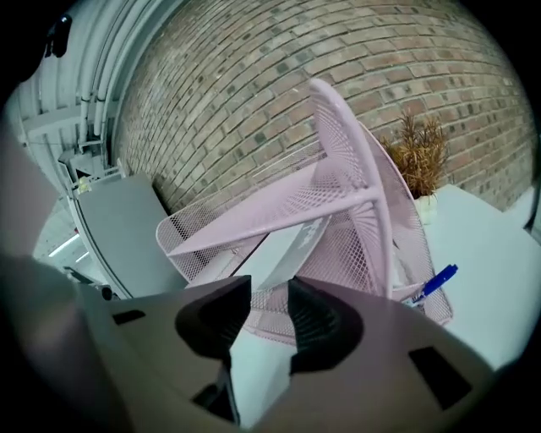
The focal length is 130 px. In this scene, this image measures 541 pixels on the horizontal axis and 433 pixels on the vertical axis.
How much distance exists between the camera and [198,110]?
42.9cm

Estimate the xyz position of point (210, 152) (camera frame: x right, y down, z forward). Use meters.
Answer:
(-0.256, -0.264, 0.502)

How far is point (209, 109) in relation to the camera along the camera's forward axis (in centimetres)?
41.6

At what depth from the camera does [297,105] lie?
32.9 cm

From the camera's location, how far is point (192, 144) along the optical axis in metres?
0.51

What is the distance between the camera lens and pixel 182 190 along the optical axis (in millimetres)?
672

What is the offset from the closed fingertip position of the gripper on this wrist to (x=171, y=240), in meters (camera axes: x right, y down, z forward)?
(-0.134, -0.013, 0.049)

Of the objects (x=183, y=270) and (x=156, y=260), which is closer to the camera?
(x=183, y=270)

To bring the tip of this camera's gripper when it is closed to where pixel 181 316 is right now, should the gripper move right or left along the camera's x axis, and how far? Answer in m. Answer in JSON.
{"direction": "left", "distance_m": 0.030}

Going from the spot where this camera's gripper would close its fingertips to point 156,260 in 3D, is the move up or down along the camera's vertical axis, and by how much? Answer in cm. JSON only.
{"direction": "down", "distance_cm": 22.8}

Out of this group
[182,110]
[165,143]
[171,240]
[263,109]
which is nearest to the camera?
[171,240]

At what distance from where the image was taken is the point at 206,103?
406 mm

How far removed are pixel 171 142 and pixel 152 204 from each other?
0.41 meters

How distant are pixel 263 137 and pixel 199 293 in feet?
1.53

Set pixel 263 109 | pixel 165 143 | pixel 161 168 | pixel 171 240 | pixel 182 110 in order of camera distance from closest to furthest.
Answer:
pixel 171 240
pixel 263 109
pixel 182 110
pixel 165 143
pixel 161 168

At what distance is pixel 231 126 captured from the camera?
1.392 feet

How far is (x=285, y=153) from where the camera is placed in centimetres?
41.1

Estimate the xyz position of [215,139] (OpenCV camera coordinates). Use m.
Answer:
(-0.227, -0.305, 0.470)

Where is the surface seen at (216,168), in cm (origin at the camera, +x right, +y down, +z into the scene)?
(-23.3, -19.5, 52.7)

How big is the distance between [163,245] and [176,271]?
752 mm

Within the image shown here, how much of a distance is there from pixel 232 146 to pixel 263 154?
0.14 metres

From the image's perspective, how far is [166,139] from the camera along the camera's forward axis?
0.55 metres

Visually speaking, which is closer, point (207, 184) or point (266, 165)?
point (266, 165)

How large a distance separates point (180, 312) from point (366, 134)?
0.33 meters

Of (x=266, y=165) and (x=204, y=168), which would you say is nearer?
(x=266, y=165)

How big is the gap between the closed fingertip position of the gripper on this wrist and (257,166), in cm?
42.6

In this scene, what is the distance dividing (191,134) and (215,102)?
19.0cm
